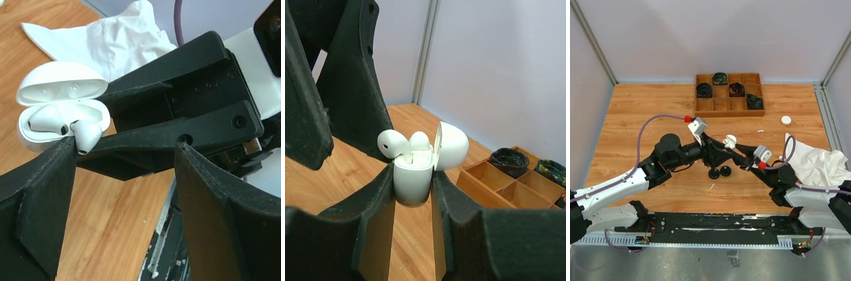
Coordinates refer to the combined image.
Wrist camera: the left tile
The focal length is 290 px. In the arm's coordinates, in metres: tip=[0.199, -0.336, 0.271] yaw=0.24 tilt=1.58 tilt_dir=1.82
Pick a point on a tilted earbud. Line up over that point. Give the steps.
Tilted earbud: at (84, 135)
Spot straight below the gripper: (113, 156)
Error right in the picture ≈ -0.021 m
Error up in the picture ≈ -0.002 m
Picture right, in the arm's axes = (cos(yaw), sin(yaw)) = (cos(0.24), sin(0.24)) = (0.971, 0.238)
Picture up, in the arm's axes = (-sin(yaw), cos(yaw)) = (-0.238, 0.971)
Move = error right · picture right + error up · picture up = -0.021 · (0.971, 0.238) + (-0.002) · (-0.238, 0.971) = (-0.020, -0.007) m
Goal = tip + move = (0.199, -0.336) + (-0.020, -0.007) = (0.179, -0.343) m
Distance to move = √((-0.020)² + (-0.007)²) = 0.021 m
Lined up before the move (within 0.02 m)? 0.021 ≥ 0.02, so no
